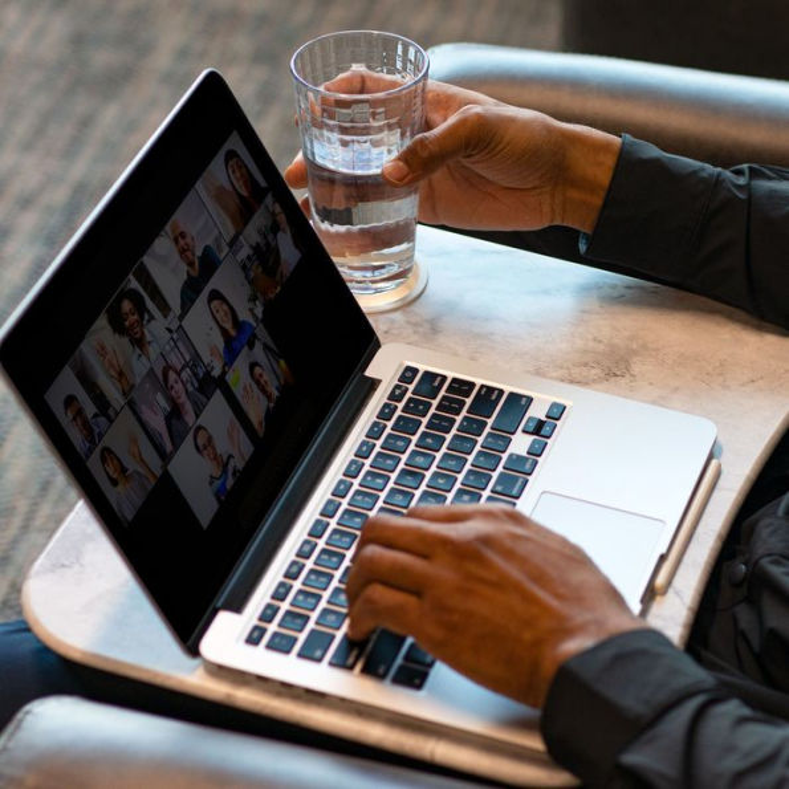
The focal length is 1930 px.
Question: Please report the distance between the lens and the black keyboard key located at (382,654). (Unit: millimeters) Format: JSON
Answer: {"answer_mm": 1046}

